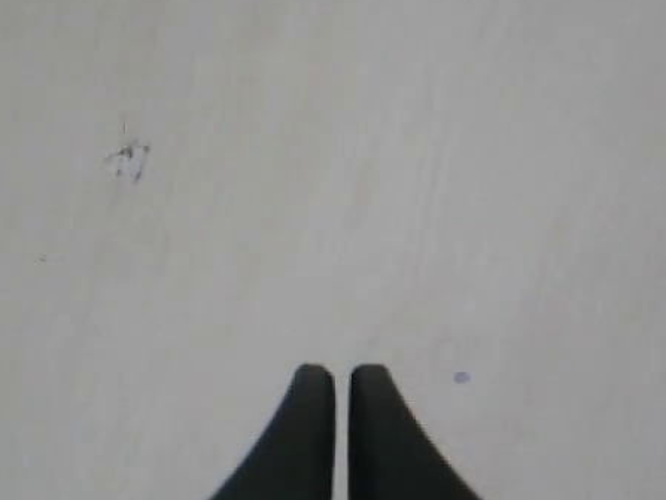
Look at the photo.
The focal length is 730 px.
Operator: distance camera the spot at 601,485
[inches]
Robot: 10.4
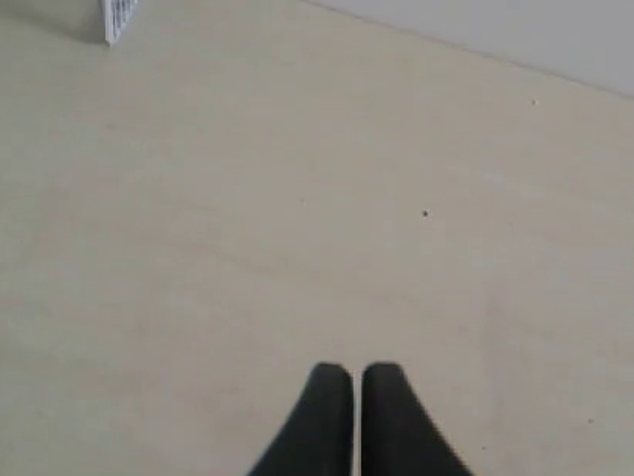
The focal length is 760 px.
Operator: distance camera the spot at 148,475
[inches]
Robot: 14.8
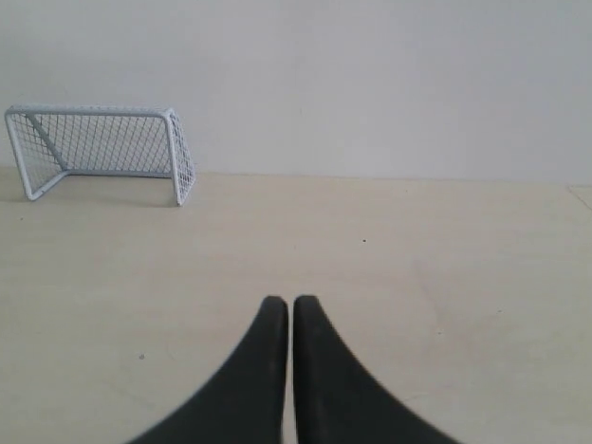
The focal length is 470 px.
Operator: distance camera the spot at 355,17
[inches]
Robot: 22.1
